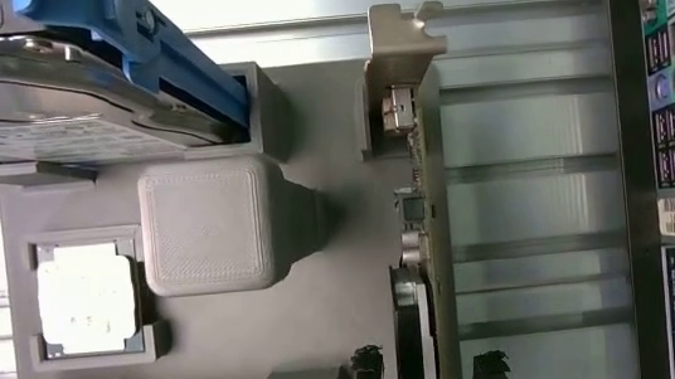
Input: After rotating the photo 90 degrees counterclockwise, is the processor higher or lower than the gpu?
Output: lower
Input: Would turning the camera to the right make the processor drift toward the edge of the frame?
Output: yes
Input: If the gripper is at the image centre, which way, right or left, must it move in the image to get away from the hard drive?
Output: right
Input: Name the side of the hard drive where the gpu isn't, right or left.
Output: left
Input: If a portrait-mode effect kept the foreground crisp and blurred the background, which of the processor or the hard drive would end up blurrier?
Output: the processor
